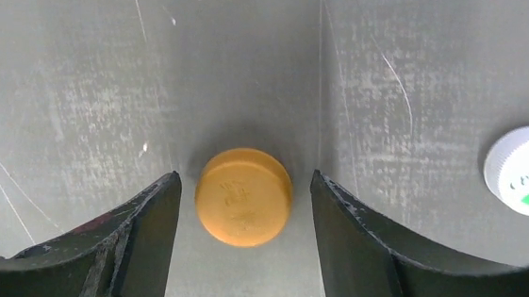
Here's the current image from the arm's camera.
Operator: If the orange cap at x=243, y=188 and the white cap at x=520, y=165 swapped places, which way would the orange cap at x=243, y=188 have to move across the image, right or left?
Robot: Right.
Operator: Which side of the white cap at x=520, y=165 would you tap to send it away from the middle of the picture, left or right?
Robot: Left.
